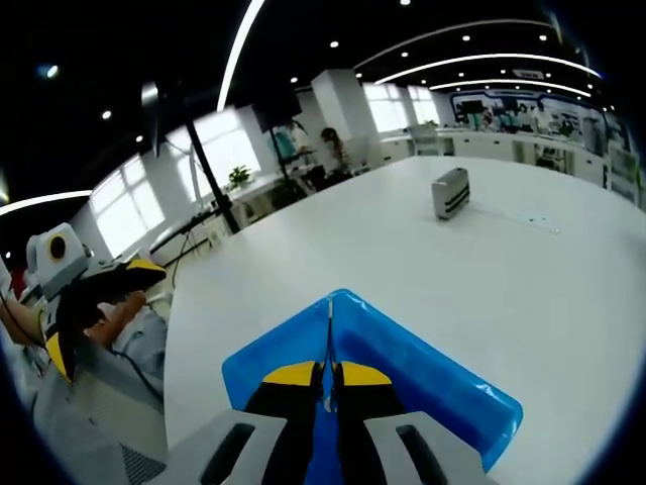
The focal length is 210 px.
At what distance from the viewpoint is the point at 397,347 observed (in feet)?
0.427

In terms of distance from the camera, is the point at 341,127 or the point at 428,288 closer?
the point at 428,288

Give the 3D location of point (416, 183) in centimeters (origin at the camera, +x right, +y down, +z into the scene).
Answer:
(25.9, -21.7, 54.2)

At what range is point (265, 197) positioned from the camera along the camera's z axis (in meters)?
2.769

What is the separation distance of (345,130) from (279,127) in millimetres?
2215

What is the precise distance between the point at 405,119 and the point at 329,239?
5.952 meters

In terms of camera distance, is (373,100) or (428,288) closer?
(428,288)

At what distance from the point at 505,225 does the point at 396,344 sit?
0.962 feet

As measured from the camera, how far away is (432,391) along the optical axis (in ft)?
0.352

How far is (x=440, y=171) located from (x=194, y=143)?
0.856 meters

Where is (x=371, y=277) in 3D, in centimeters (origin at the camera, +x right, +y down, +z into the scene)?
(5.8, 2.2, 26.4)

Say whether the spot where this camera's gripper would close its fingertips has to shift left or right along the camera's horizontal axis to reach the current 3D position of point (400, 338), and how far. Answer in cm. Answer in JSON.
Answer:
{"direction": "right", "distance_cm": 4.4}

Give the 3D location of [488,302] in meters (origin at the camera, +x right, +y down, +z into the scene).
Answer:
(0.162, 0.043, 0.165)

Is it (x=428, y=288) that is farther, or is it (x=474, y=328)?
(x=428, y=288)

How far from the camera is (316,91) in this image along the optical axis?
10.549 ft

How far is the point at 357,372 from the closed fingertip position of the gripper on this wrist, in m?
0.038

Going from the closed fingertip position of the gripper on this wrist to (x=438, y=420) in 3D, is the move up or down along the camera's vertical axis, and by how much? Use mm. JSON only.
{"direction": "down", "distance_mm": 46}

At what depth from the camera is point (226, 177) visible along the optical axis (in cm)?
359.1

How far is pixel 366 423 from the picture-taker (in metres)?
0.049

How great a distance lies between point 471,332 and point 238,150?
444.0cm

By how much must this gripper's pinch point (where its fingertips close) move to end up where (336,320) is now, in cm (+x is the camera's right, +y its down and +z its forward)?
(0.6, -0.9, 5.3)

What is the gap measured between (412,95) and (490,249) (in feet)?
21.532

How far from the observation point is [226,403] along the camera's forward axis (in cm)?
15.8

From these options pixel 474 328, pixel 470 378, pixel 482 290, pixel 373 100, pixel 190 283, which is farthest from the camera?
pixel 373 100

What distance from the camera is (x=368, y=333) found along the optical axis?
15.9 centimetres

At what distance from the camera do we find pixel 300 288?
290 millimetres

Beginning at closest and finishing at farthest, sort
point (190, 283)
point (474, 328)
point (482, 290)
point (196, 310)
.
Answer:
point (474, 328), point (482, 290), point (196, 310), point (190, 283)
